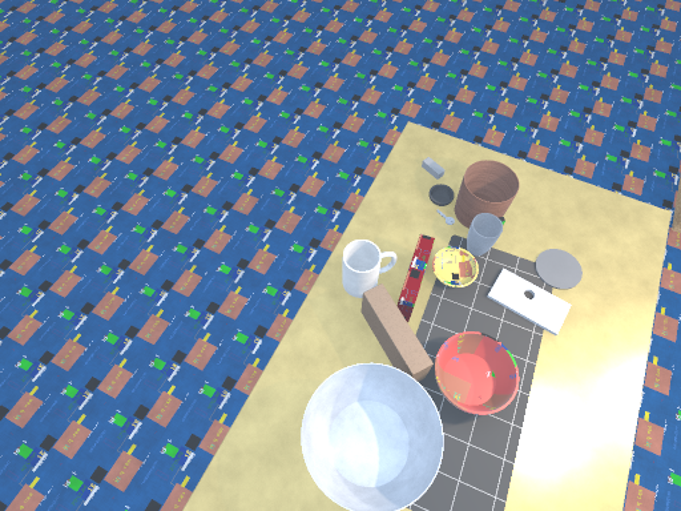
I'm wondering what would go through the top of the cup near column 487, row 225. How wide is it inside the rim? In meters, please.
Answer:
0.05
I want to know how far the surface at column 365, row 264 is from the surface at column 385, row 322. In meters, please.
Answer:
0.17
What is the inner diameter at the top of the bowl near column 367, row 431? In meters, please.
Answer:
0.21
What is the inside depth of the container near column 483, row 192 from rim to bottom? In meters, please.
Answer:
0.10
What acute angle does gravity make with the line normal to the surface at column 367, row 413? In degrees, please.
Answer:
0
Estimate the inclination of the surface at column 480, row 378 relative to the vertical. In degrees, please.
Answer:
90
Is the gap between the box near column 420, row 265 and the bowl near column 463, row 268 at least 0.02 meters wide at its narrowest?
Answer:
nope
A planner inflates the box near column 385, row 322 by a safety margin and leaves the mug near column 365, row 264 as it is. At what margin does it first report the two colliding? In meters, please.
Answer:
0.02
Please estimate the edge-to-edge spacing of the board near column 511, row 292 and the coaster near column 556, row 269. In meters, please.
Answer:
0.02
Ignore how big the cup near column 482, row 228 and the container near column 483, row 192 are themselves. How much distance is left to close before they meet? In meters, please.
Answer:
0.01
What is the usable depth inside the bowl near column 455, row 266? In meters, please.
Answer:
0.02
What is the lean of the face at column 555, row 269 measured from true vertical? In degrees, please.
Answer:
90
